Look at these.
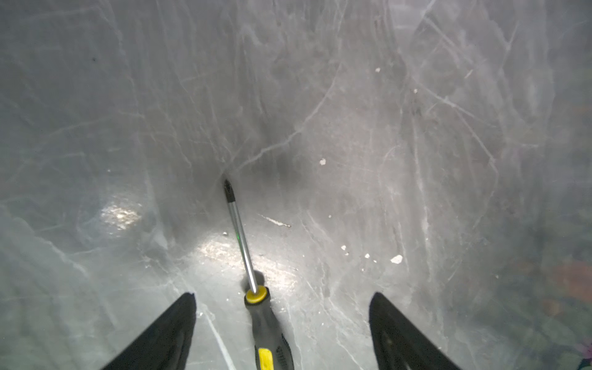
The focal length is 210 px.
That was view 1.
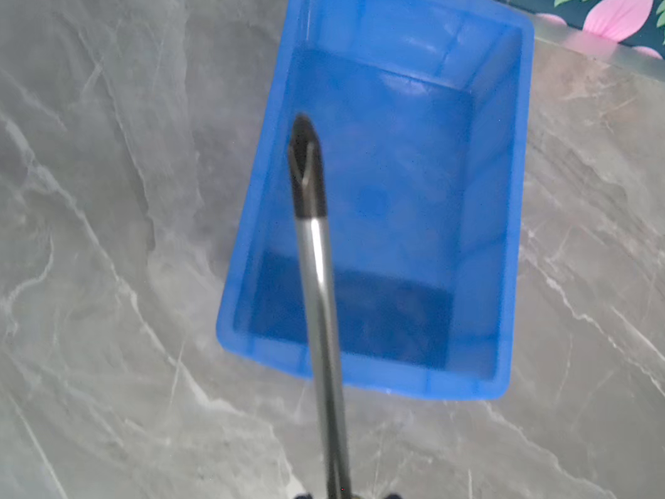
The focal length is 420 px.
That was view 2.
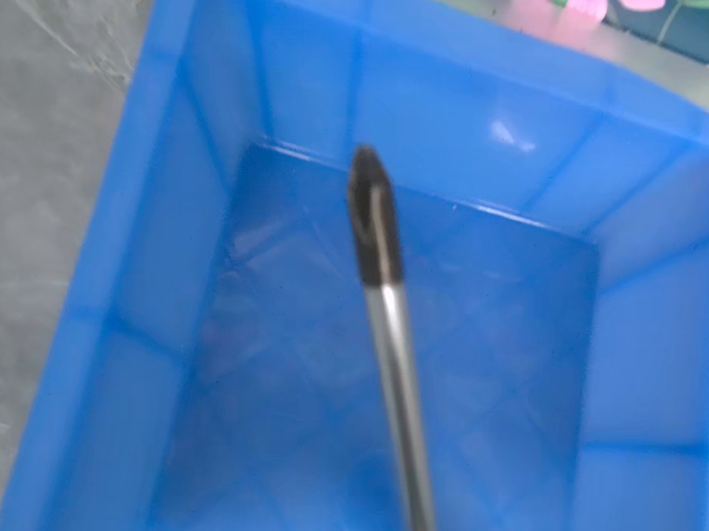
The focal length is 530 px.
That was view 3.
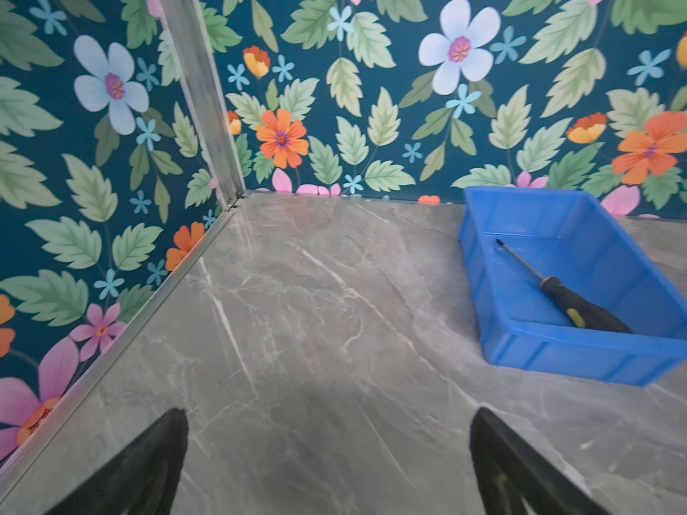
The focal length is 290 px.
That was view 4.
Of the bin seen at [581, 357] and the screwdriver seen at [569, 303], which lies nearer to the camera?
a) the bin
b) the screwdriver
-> a
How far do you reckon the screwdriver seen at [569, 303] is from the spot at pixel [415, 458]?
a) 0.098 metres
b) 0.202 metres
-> b
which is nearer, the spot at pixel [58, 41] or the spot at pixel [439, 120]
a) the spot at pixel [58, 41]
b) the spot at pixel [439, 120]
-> a
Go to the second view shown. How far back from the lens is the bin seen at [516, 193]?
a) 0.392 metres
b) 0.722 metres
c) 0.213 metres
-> c
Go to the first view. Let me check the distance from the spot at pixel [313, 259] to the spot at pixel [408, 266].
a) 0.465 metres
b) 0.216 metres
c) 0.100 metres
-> c
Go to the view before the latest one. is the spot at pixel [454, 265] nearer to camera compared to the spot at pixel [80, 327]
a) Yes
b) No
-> b
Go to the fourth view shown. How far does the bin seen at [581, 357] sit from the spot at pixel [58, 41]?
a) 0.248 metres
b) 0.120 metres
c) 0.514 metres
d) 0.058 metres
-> c
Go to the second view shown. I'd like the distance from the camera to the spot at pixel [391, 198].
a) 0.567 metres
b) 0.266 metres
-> b
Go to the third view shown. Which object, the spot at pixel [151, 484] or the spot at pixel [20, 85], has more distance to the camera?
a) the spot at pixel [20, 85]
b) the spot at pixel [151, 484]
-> a
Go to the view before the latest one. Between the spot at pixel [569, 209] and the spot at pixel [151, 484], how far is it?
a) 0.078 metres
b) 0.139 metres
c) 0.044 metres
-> b
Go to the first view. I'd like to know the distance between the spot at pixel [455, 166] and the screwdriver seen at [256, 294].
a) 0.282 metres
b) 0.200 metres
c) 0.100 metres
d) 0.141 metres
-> b
